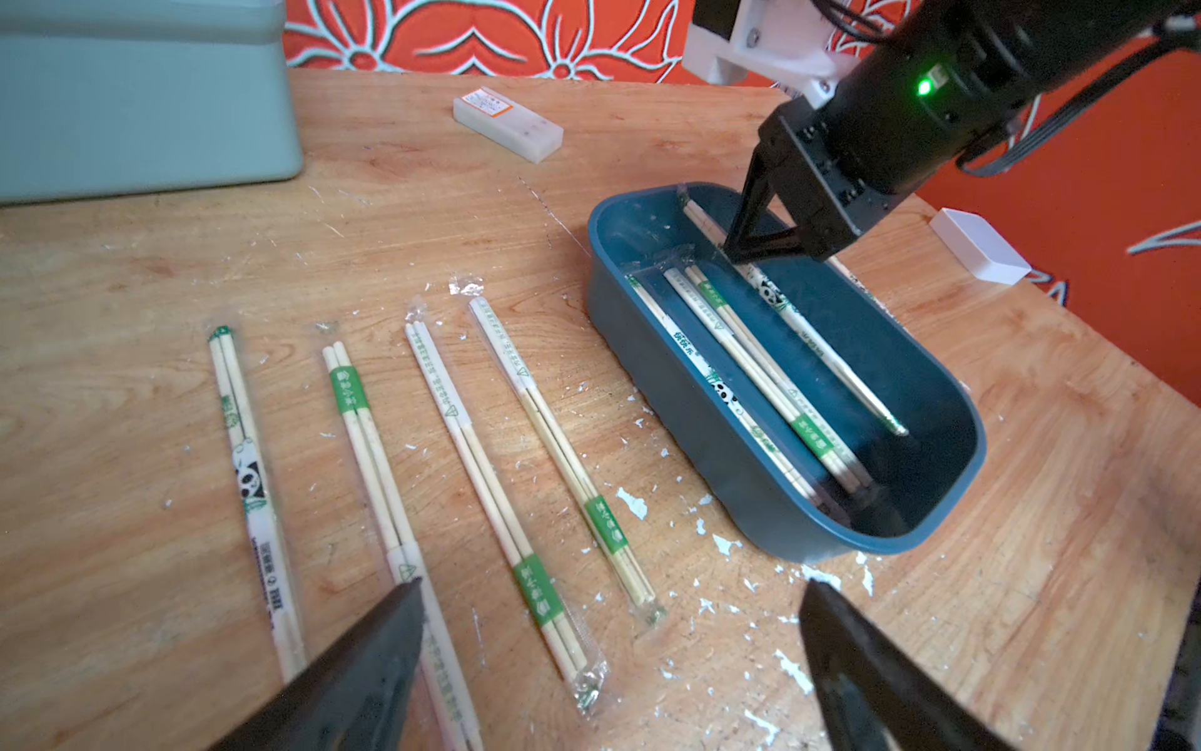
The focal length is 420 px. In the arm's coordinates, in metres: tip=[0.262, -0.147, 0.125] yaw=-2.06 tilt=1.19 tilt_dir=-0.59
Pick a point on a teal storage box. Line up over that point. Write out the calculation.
Teal storage box: at (147, 100)
Spot straight below the gripper: (544, 668)
Error right in the image ≈ -0.248 m
Error up in the image ≈ 0.229 m
Image right, in the arm's axes = (cos(yaw), sin(yaw)) = (cos(-2.06), sin(-2.06)) = (-0.470, -0.883)
Image up, in the arm's axes = (-sin(yaw), cos(yaw)) = (0.883, -0.470)
Move = error right × image right + error up × image up = -0.248 × (-0.470, -0.883) + 0.229 × (0.883, -0.470) = (0.319, 0.111) m
New position = tip + move = (0.262, -0.147) + (0.319, 0.111) = (0.581, -0.036) m
Distance to move = √(0.319² + 0.111²) = 0.338 m
Lined up before the move (within 0.02 m)? 0.338 ≥ 0.02, so no
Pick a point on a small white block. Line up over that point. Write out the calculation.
Small white block: at (490, 113)
Spot straight below the gripper: (544, 668)
Error right in the image ≈ -0.092 m
Error up in the image ≈ 0.403 m
Image right, in the arm's axes = (cos(yaw), sin(yaw)) = (cos(-2.06), sin(-2.06)) = (-0.470, -0.883)
Image up, in the arm's axes = (-sin(yaw), cos(yaw)) = (0.883, -0.470)
Move = error right × image right + error up × image up = -0.092 × (-0.470, -0.883) + 0.403 × (0.883, -0.470) = (0.399, -0.108) m
New position = tip + move = (0.262, -0.147) + (0.399, -0.108) = (0.661, -0.255) m
Distance to move = √(0.399² + (-0.108)²) = 0.413 m
Lined up before the move (within 0.02 m)? 0.413 ≥ 0.02, so no
